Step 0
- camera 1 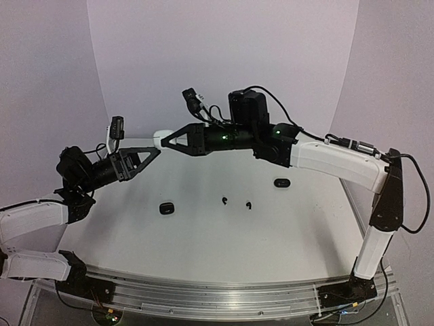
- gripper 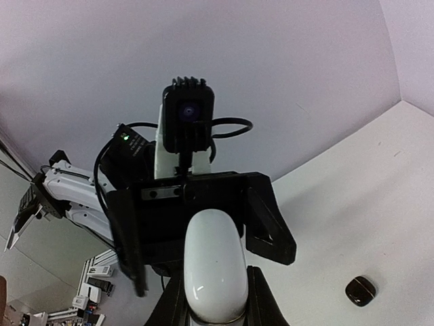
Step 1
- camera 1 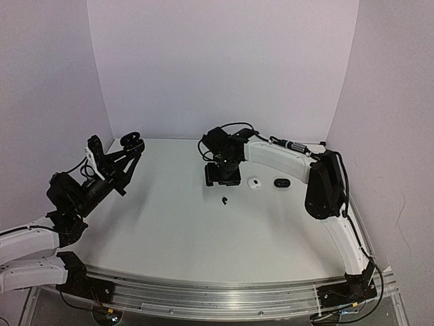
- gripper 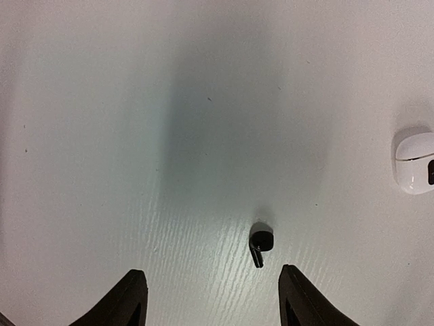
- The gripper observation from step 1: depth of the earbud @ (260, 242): 157 millimeters
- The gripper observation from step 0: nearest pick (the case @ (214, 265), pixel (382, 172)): the case @ (214, 265)
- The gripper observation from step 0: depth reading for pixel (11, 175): 689 millimeters
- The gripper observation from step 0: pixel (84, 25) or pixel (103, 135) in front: pixel (84, 25)
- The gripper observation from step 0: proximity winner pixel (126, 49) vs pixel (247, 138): pixel (126, 49)
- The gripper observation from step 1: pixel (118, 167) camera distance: 177 millimeters
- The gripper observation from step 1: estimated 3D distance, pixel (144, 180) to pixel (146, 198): 14 millimeters
